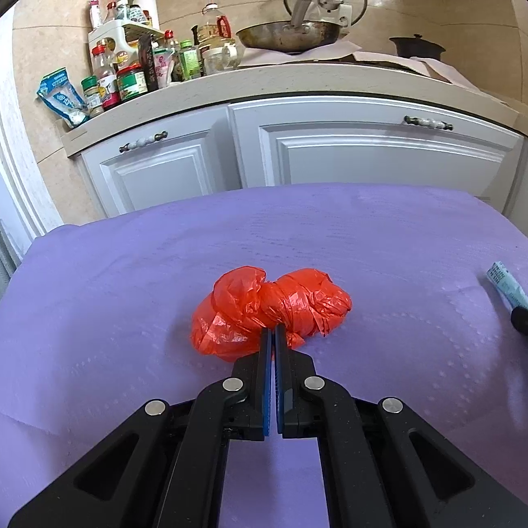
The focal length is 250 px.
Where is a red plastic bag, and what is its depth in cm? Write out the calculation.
Position in the image: (304, 299)
Edge pixels: (191, 323), (344, 291)
Size in pixels = √((344 - 191)² + (323 - 291)²) = 156 px
Real size ≈ 8.5 cm
Distance = focal length · real size / size in pixels = 250 · 8.5 / 156 = 13.6 cm
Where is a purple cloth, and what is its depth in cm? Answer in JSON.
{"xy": [85, 338], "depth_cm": 16.6}
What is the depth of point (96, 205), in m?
0.527
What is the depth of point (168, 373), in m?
0.143
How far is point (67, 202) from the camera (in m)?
0.424
